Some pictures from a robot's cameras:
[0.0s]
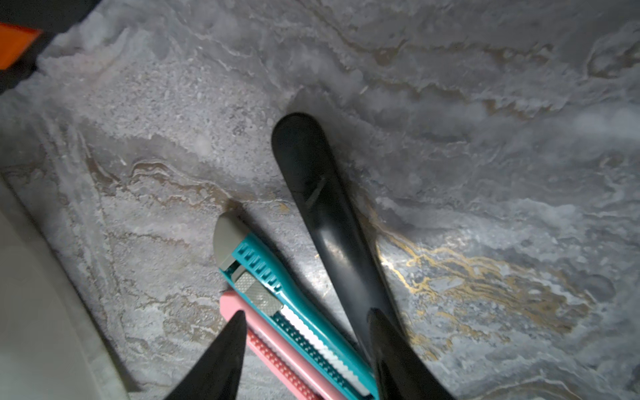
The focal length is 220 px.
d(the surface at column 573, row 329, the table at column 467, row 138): 4.2in
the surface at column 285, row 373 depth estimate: 6.2in
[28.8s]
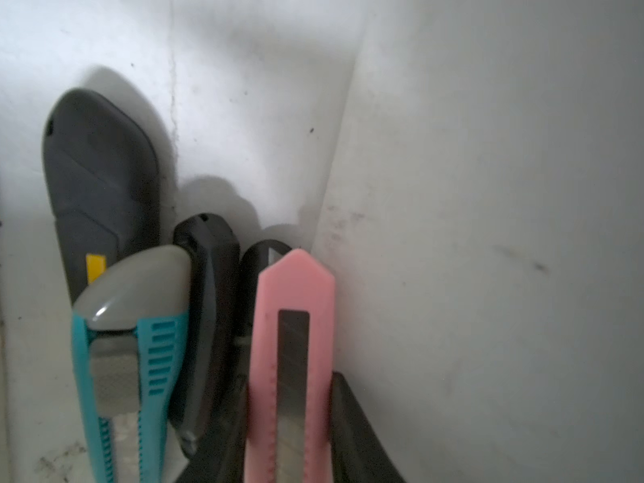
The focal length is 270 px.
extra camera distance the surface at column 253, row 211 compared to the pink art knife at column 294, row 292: 0.9in
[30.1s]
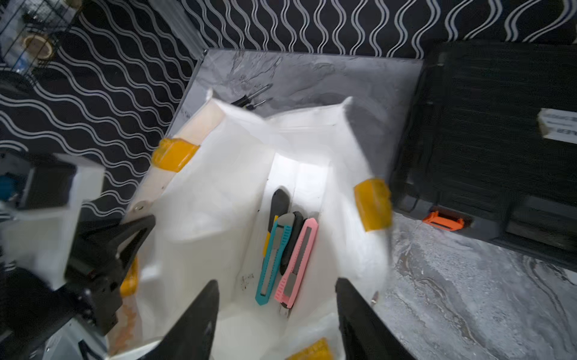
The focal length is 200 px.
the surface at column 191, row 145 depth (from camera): 8.7in
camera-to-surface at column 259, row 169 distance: 15.8in
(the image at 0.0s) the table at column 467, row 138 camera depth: 4.1in
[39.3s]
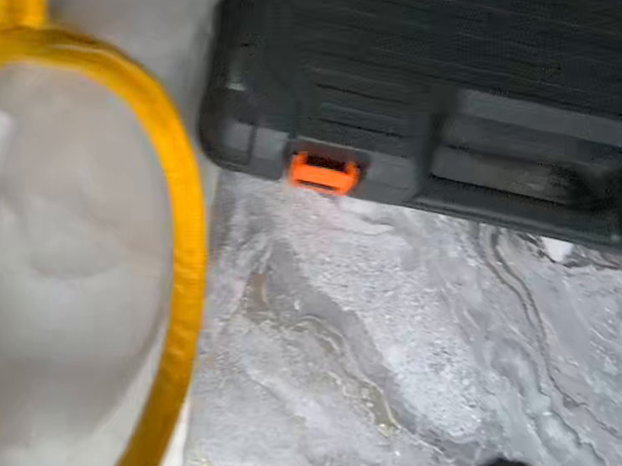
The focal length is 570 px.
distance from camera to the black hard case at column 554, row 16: 12.9in
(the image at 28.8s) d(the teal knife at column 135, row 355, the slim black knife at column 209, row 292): 1.1in
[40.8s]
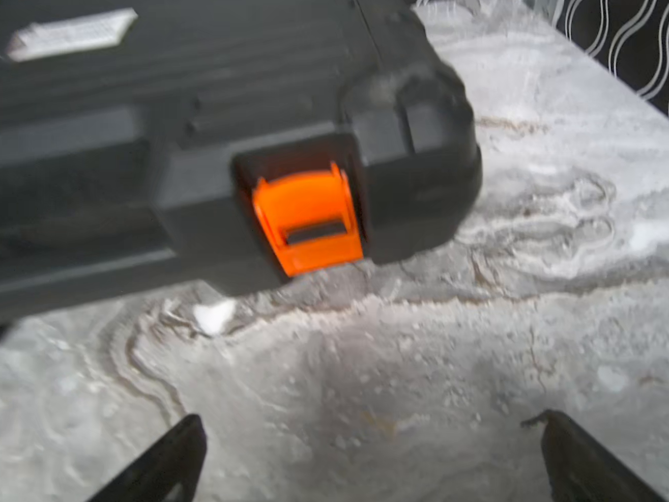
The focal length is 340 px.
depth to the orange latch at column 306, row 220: 5.5in
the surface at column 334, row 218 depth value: 5.6in
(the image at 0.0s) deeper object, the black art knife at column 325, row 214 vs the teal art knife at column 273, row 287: The teal art knife
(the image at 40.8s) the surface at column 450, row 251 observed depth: 6.8in
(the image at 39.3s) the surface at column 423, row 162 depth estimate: 12.1in
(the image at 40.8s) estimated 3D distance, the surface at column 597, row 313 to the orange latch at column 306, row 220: 5.2in
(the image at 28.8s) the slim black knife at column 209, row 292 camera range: 3.3in
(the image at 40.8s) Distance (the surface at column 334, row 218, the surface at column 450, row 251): 2.7in
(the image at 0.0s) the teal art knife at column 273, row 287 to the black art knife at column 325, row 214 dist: 2.2in
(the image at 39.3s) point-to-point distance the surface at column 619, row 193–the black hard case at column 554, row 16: 4.0in
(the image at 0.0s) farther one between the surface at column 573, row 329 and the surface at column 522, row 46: The surface at column 573, row 329
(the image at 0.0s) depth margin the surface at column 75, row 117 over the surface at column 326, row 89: 1.6in
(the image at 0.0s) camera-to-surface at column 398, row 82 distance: 4.2in
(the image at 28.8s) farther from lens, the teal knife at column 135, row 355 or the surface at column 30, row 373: The surface at column 30, row 373
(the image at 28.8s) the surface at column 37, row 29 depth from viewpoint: 3.1in
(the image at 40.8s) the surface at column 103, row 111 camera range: 6.2in
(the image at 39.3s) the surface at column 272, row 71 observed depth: 11.9in
